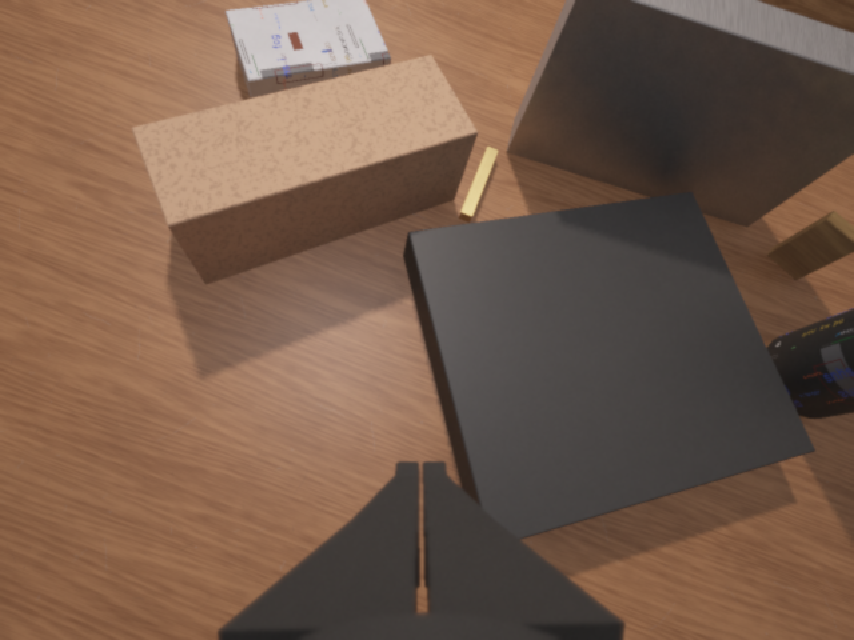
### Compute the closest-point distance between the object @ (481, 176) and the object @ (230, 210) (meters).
0.008

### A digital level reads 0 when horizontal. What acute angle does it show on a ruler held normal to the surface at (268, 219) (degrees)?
0

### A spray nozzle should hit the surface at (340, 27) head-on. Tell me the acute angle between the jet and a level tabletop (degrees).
90

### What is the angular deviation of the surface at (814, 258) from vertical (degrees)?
0

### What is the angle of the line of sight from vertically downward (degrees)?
22

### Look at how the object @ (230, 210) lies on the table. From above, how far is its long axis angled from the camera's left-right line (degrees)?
26

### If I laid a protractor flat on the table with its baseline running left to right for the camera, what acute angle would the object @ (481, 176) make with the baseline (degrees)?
70

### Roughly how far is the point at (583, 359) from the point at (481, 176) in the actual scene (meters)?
0.167

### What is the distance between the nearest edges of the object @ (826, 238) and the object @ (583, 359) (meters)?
0.078

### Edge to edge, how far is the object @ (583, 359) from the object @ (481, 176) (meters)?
0.020

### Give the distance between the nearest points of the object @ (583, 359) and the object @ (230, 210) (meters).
0.030

